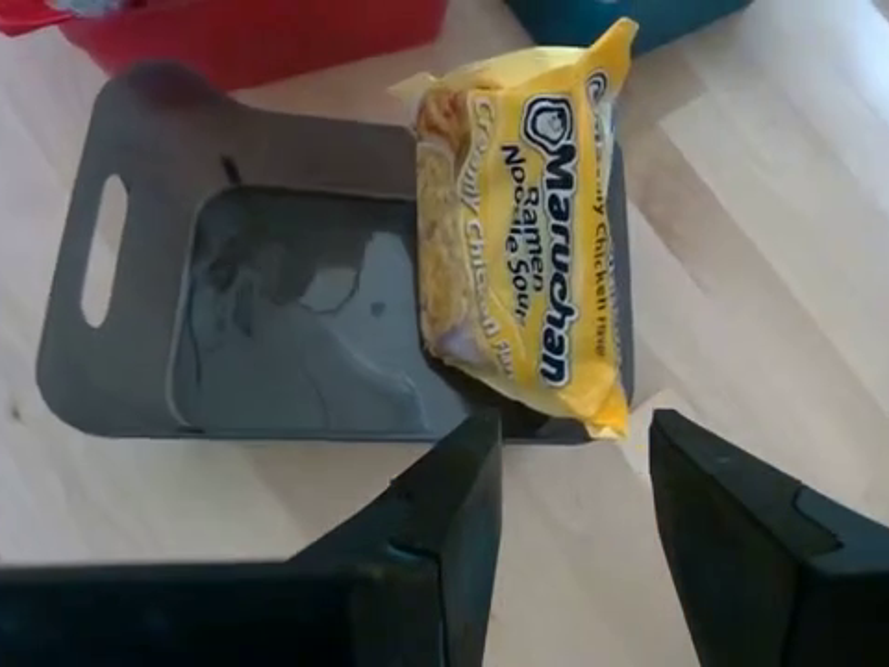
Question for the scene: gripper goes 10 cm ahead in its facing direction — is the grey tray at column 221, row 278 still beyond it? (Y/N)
Y
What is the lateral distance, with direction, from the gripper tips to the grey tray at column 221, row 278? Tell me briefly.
About 15.7 cm to the left.
